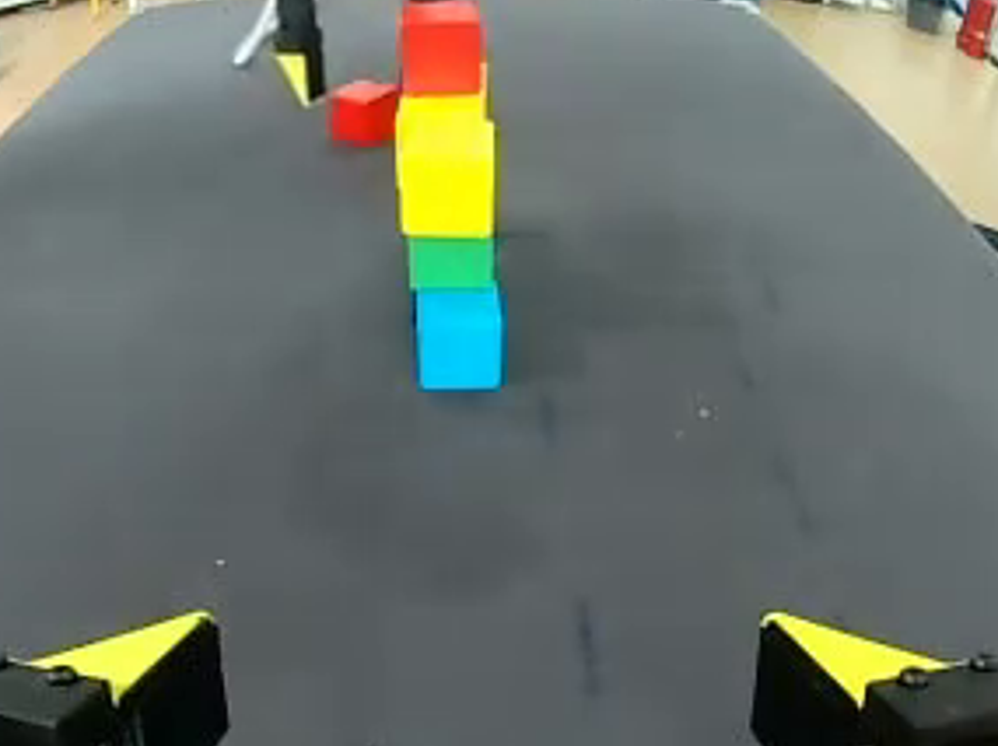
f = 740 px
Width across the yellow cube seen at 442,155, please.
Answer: 3.1cm, roughly.
